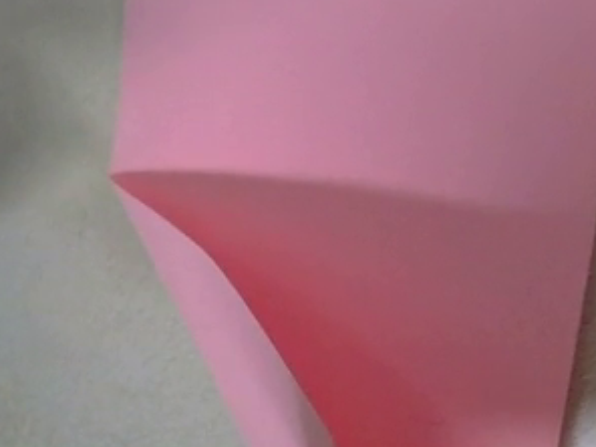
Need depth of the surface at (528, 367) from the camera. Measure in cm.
~10.9 cm
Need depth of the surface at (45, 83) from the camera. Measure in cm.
~17.9 cm
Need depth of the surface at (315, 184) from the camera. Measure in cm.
~13.1 cm
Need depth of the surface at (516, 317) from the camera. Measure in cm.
~10.9 cm
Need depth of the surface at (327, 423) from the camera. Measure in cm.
~13.7 cm
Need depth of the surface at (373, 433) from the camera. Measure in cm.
~13.0 cm
